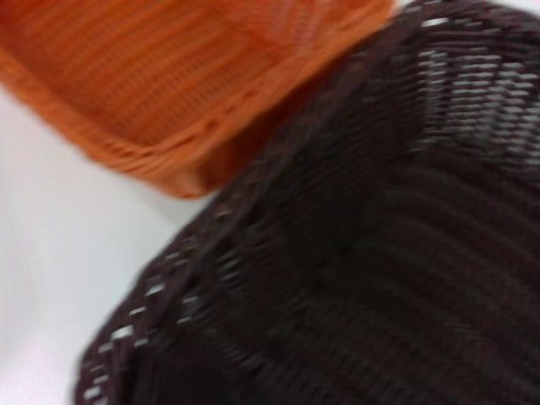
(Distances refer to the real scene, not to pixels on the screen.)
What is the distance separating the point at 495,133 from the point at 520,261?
0.09 metres

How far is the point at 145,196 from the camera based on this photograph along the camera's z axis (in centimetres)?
35.8

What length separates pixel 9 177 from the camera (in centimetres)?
36.2

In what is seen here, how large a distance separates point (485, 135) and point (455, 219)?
0.07m

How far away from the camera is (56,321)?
31.9 cm

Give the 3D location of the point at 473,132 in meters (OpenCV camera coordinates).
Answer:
(0.136, -0.049, 0.355)

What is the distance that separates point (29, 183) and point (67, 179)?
25 mm

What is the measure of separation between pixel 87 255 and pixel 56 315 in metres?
0.04

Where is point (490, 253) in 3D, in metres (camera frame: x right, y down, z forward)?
(0.137, 0.032, 0.327)

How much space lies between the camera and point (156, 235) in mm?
345

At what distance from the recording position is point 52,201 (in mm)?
356

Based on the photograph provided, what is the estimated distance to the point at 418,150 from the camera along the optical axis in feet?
1.19

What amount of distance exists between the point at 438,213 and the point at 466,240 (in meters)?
0.02

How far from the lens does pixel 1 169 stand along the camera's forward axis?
0.36 meters

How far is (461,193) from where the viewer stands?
347 mm

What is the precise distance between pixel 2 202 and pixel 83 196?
2.14 inches

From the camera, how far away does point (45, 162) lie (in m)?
0.37

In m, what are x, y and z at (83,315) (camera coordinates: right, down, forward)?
(-0.120, 0.069, 0.320)
